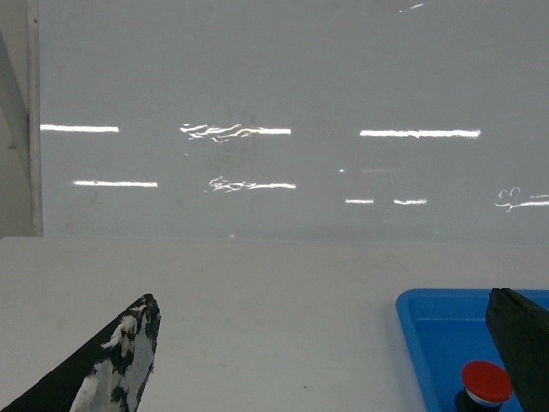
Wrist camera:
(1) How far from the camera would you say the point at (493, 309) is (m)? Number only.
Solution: 0.101
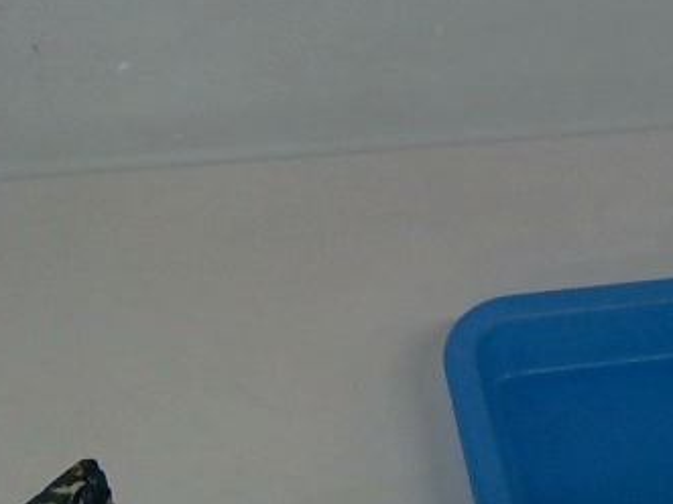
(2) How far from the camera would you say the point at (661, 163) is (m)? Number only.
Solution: 0.478
